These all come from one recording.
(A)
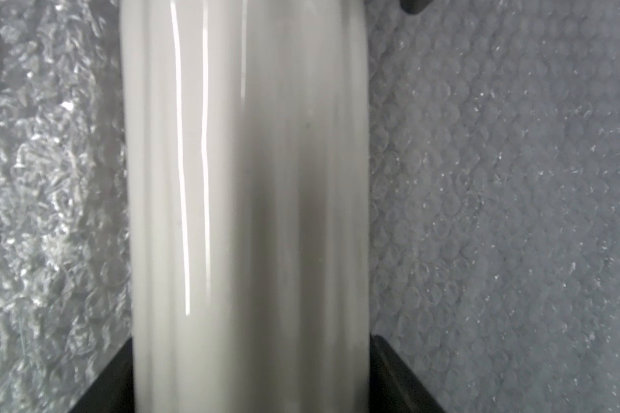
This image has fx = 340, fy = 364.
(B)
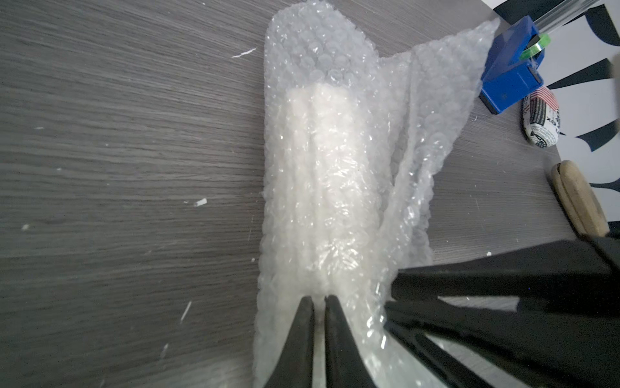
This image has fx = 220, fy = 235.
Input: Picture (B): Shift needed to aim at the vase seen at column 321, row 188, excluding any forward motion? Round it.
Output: right by 0 centimeters, up by 4 centimeters
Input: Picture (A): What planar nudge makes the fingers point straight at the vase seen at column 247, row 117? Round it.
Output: left by 0 centimeters, up by 7 centimeters
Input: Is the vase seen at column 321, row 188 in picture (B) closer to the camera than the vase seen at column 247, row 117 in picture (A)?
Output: nope
